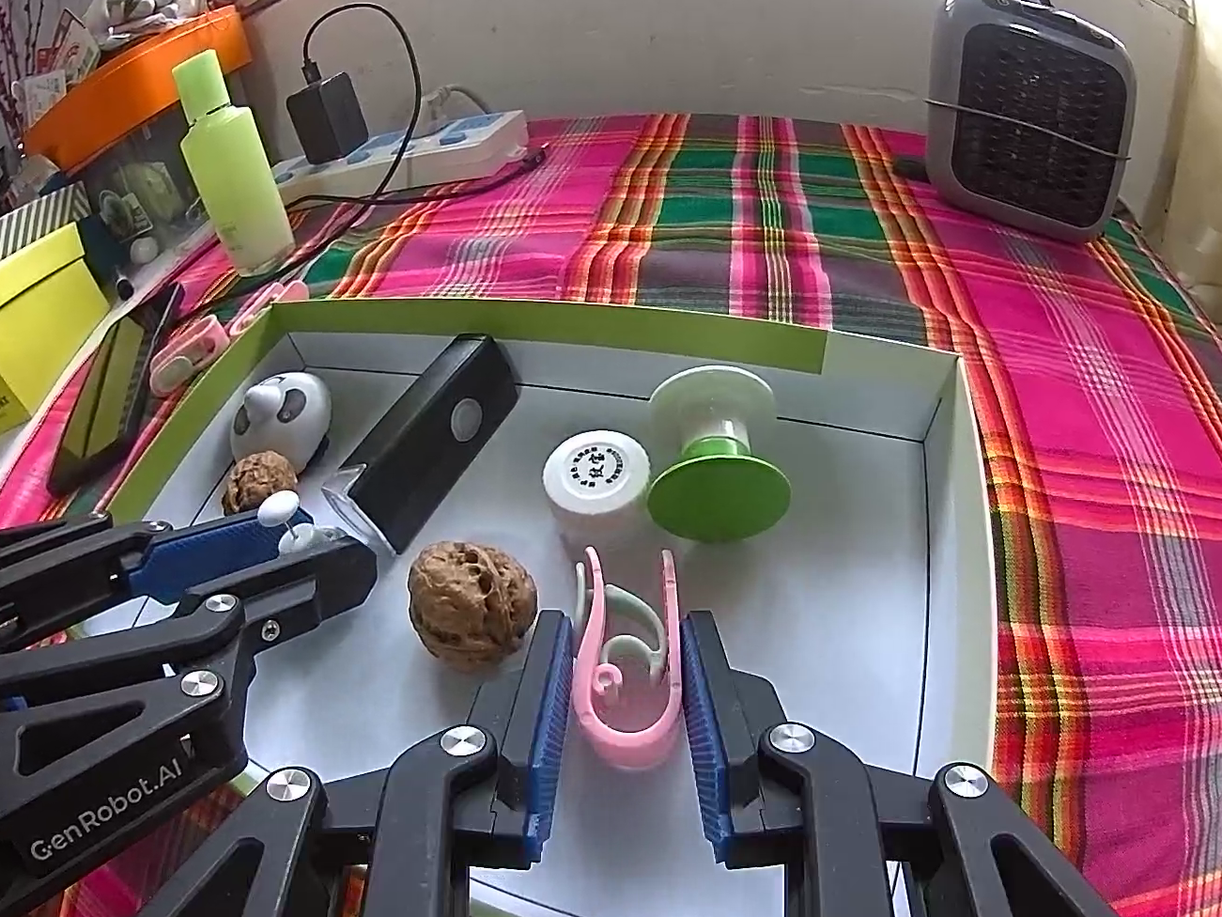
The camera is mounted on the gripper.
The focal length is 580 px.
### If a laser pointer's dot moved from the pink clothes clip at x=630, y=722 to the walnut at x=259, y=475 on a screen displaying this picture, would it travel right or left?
left

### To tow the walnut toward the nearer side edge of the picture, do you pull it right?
no

